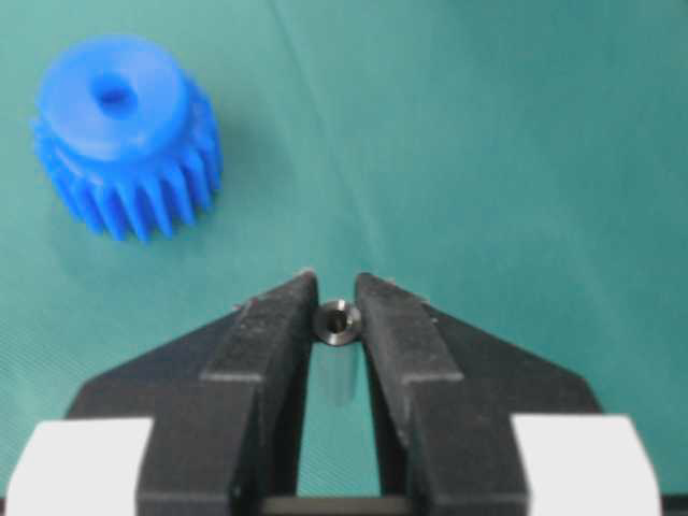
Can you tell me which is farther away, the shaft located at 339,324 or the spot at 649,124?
the spot at 649,124
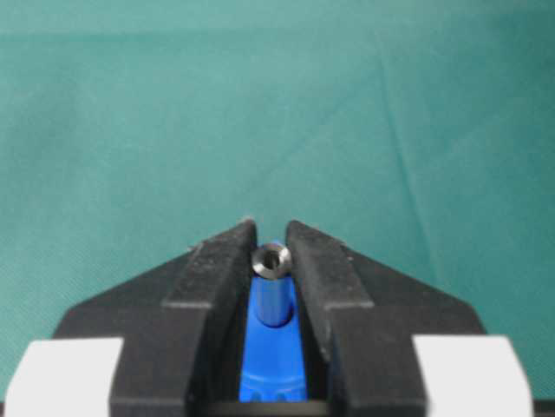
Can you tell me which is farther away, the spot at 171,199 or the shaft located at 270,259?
the spot at 171,199
